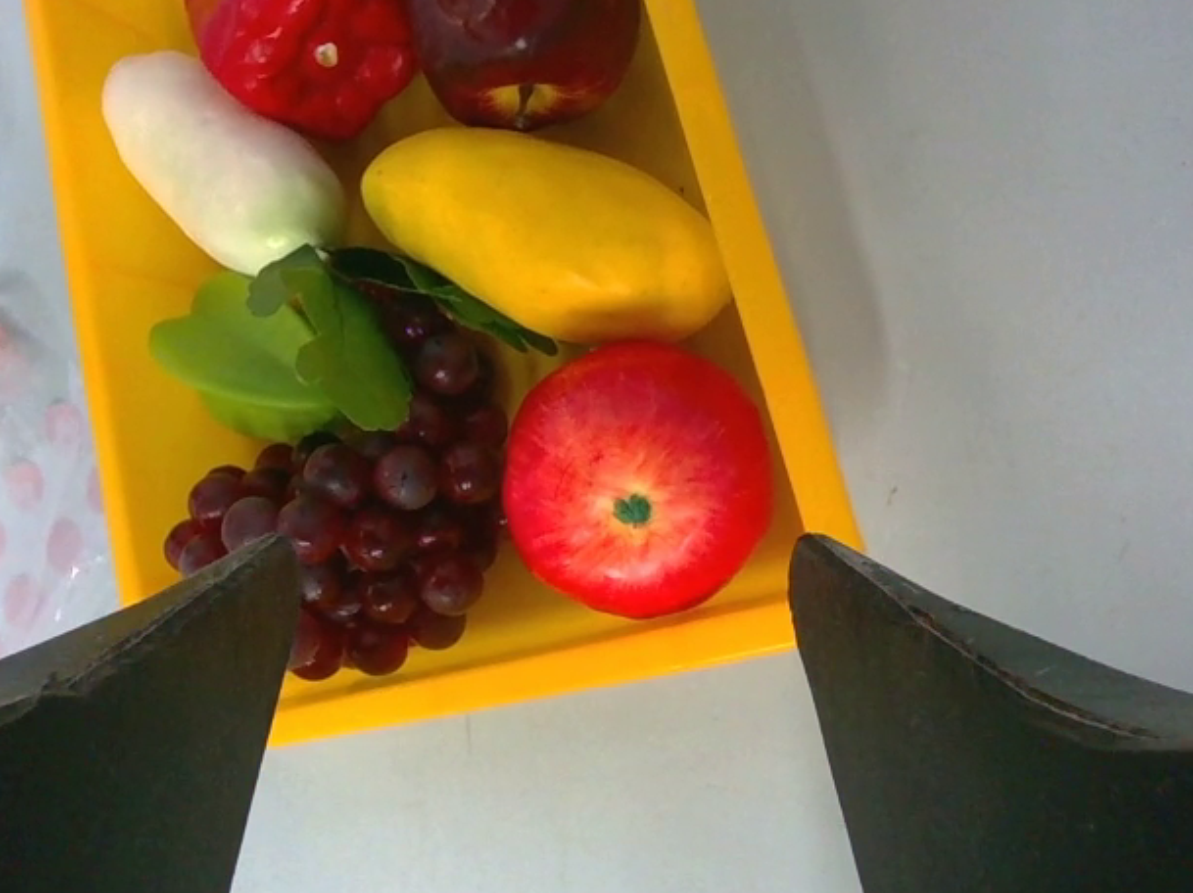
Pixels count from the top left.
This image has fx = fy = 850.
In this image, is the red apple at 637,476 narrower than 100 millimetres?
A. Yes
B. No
A

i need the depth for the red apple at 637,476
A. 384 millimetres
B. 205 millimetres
B

